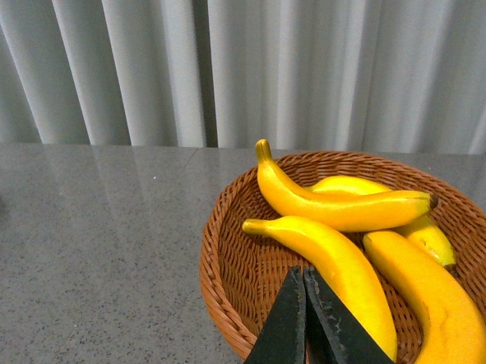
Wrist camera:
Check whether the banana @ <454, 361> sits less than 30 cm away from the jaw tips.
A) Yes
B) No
A)

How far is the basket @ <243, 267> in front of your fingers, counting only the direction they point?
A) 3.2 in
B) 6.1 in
B)

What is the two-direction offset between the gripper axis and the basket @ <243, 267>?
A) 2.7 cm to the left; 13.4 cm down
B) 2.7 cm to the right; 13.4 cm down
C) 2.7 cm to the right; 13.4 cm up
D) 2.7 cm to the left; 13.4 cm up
A)

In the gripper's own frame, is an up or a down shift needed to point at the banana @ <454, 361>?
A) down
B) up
A)

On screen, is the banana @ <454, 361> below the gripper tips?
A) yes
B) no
A)

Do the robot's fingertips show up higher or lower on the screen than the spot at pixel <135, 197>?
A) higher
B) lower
B)

